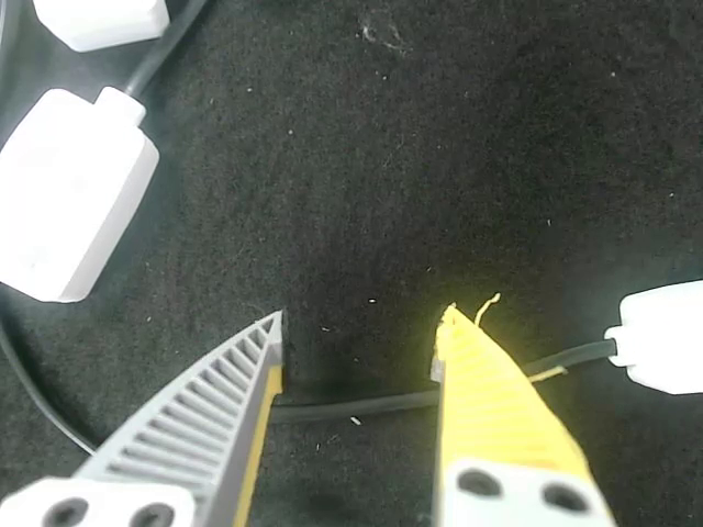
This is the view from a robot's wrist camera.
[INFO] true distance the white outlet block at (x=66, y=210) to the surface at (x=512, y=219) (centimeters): 12.7
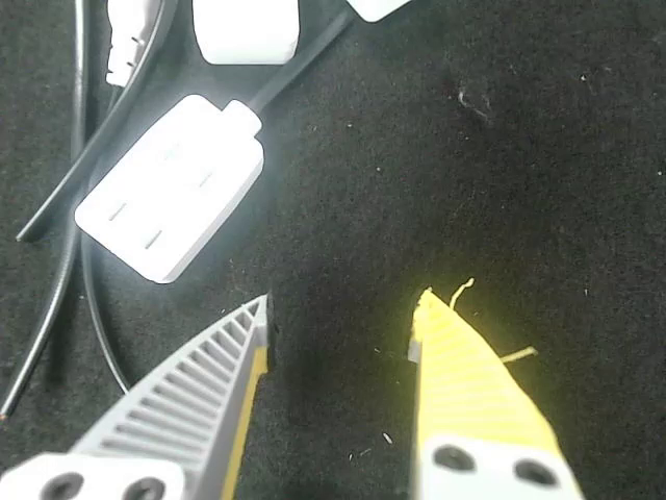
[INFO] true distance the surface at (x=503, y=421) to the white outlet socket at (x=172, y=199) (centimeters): 9.8
